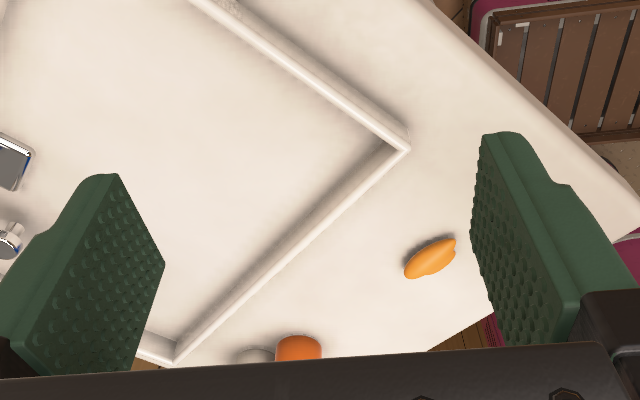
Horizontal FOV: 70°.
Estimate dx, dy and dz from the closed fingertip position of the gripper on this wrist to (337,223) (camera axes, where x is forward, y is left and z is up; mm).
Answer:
(404, -25, -26)

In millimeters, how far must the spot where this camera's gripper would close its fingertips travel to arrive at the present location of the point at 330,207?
356

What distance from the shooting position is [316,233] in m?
0.498

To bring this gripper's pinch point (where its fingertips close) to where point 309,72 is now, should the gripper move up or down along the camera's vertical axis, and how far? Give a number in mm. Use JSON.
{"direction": "up", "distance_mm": 108}

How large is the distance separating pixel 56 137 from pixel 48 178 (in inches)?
2.36

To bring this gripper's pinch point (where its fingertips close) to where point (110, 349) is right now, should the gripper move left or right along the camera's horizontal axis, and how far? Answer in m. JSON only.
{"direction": "left", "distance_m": 0.046}

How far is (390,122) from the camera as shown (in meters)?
0.430

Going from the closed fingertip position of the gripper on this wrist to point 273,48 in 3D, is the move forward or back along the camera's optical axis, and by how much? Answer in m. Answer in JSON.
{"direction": "forward", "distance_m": 0.236}

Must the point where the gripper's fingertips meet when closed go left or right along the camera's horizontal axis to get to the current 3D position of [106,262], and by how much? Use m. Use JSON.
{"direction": "left", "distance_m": 0.048}

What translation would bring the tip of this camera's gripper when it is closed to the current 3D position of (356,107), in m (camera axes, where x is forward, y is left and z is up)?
(0.270, -0.036, 0.083)

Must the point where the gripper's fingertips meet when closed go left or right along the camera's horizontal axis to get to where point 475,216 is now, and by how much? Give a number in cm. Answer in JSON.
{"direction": "right", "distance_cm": 4.8}

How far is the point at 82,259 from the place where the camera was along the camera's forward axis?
0.104 metres

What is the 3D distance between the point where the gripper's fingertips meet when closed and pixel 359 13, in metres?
0.297

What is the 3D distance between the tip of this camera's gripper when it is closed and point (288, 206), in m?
0.390

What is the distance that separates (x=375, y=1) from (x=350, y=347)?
0.509 m

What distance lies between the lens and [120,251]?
0.120 meters

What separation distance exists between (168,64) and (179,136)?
3.00 inches

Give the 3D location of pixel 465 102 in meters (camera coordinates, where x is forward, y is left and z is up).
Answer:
(0.432, -0.137, 0.092)

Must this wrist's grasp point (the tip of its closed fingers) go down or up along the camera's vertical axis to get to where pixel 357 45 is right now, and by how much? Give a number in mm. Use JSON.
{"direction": "up", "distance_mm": 136}

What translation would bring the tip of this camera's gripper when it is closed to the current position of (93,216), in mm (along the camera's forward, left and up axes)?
(-21, 50, -2)
